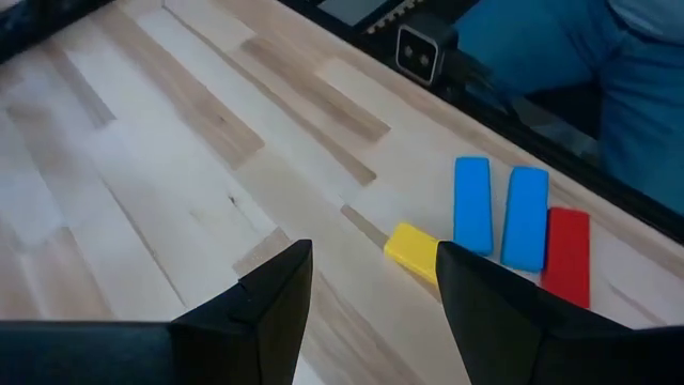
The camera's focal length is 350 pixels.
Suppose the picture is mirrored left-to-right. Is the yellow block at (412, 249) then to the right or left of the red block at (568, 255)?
right
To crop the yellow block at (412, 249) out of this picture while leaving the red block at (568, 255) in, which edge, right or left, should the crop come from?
left
